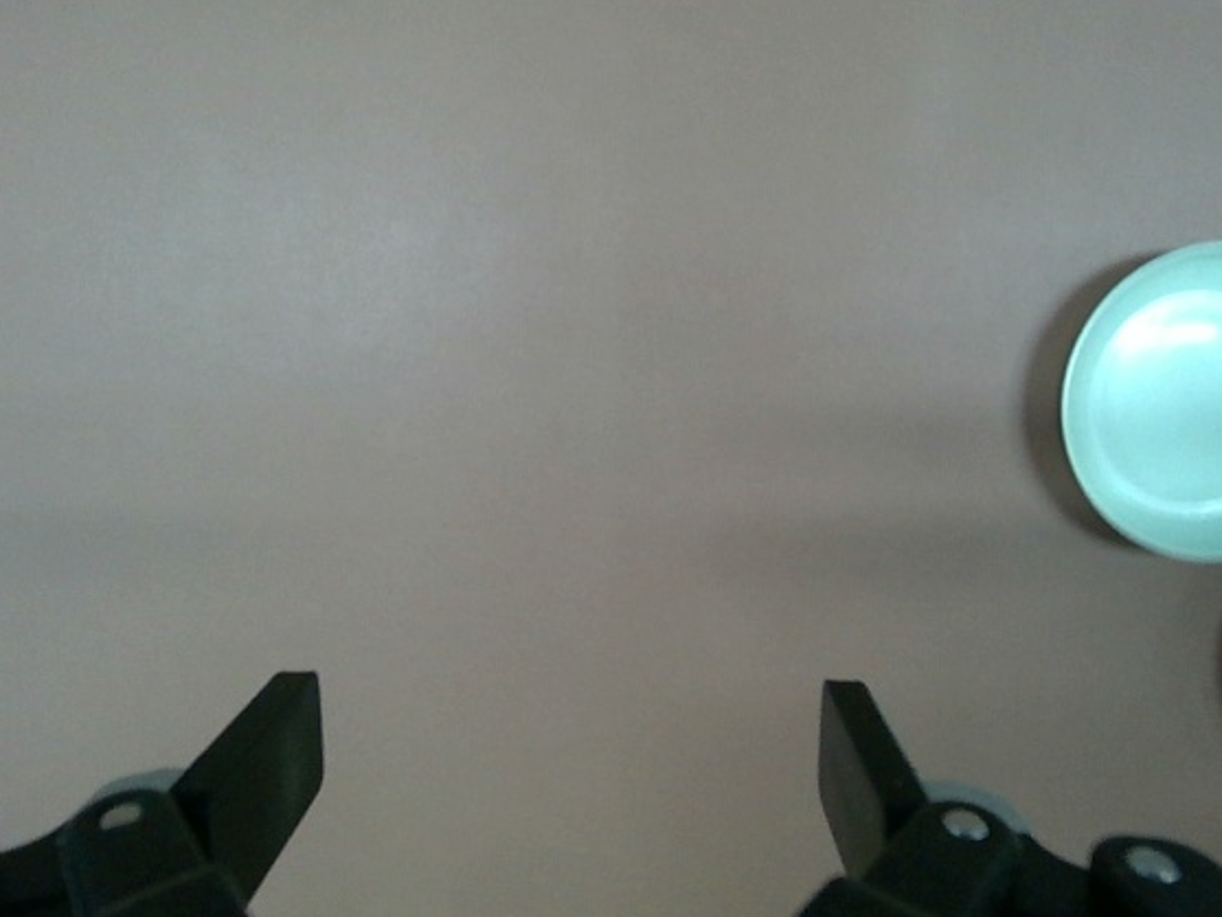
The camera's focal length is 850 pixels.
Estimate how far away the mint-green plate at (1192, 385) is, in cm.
53.7
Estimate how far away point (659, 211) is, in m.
0.55
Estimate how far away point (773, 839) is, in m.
0.58
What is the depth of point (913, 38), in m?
0.54
